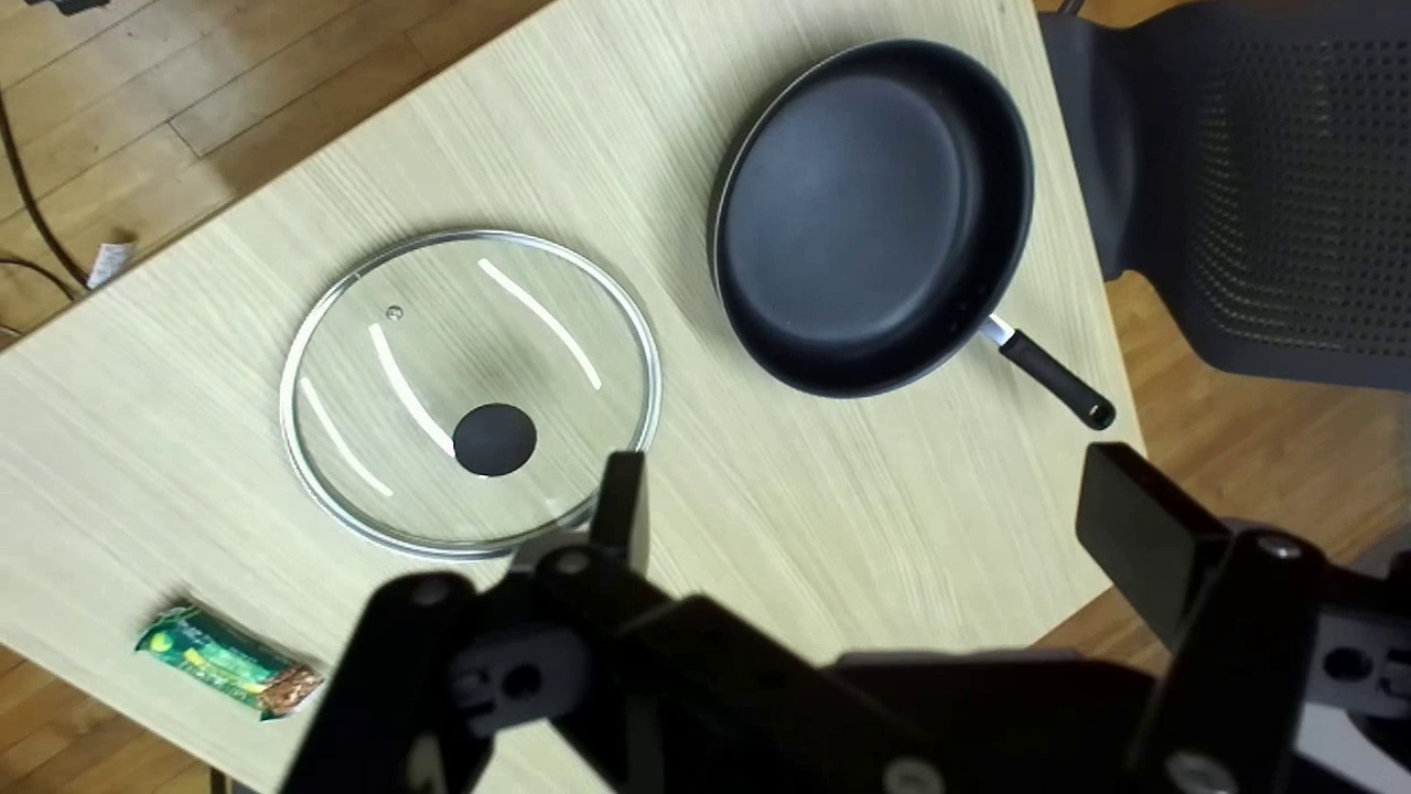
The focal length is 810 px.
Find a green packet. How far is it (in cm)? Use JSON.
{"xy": [193, 641], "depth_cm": 59.7}
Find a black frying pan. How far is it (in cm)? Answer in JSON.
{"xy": [874, 189], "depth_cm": 66.6}
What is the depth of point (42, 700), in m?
1.425
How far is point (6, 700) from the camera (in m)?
1.402
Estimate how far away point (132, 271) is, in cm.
50.3
